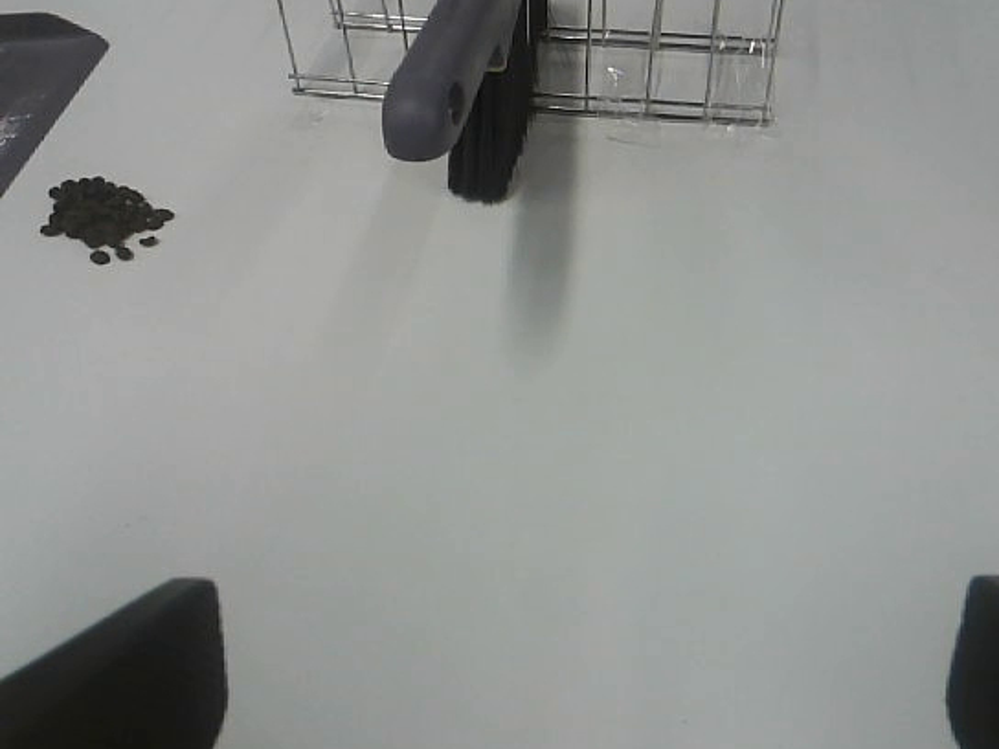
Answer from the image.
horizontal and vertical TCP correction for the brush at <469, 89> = 4.2cm left; 5.8cm up
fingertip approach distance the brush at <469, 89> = 29.5cm
